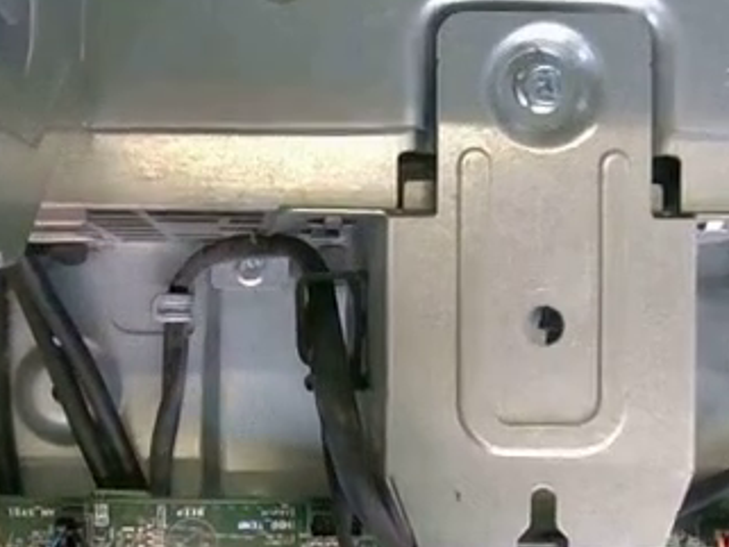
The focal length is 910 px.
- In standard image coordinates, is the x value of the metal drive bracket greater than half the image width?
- Yes
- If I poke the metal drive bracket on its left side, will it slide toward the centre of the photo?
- No
